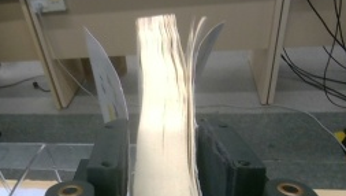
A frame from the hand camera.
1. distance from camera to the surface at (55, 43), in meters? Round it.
around 1.56 m
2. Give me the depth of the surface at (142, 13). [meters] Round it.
around 1.44 m
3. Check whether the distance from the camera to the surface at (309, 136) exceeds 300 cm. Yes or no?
no
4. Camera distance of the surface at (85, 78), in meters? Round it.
around 2.00 m
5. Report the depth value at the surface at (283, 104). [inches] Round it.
around 67 in
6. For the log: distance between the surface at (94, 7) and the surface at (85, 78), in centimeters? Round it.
around 68 cm
